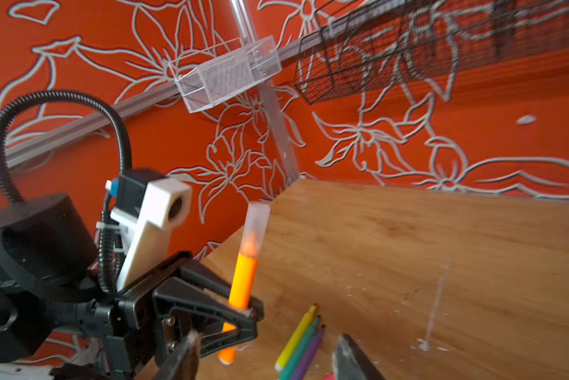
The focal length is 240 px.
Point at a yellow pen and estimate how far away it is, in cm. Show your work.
Pixel: (309, 316)
Edge pixels: (276, 370), (316, 304)
Size in the image = √((316 - 276)² + (370 - 304)²) = 77 px
Actual size ≈ 12.2 cm
Depth = focal length × actual size / size in the image = 240 × 12.2 / 77 = 38.0 cm
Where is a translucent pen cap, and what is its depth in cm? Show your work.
Pixel: (258, 209)
Edge pixels: (248, 256), (260, 203)
Size in the image = √((260 - 248)² + (256 - 203)²) = 54 px
Actual size ≈ 3.7 cm
Depth = focal length × actual size / size in the image = 240 × 3.7 / 54 = 16.4 cm
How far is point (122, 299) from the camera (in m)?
0.175
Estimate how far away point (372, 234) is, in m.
0.541
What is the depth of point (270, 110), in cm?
85.8
